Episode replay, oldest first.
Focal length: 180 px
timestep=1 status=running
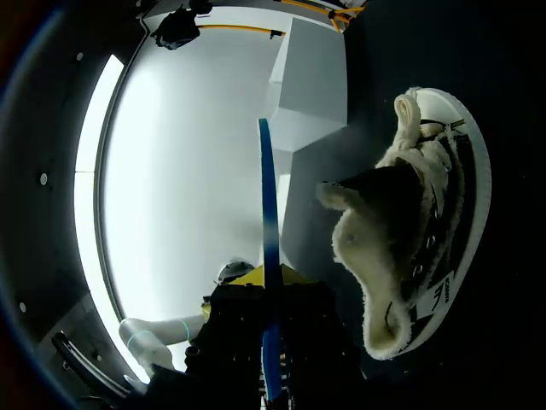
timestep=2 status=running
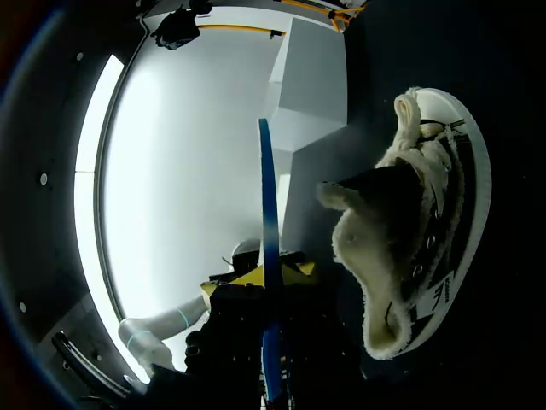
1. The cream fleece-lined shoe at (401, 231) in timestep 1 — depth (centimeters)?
7.1
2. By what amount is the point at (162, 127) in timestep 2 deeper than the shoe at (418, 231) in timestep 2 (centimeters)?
121.5
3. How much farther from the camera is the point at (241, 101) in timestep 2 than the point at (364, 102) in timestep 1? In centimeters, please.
110.7
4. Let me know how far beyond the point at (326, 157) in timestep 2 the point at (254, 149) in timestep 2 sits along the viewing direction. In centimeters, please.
103.7
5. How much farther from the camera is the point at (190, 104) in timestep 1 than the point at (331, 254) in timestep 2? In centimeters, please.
96.9
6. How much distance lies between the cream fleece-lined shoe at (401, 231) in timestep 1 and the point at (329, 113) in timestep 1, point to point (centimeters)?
30.4
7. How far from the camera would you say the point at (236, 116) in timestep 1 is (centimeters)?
137.4
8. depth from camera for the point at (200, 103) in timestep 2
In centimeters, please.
131.2
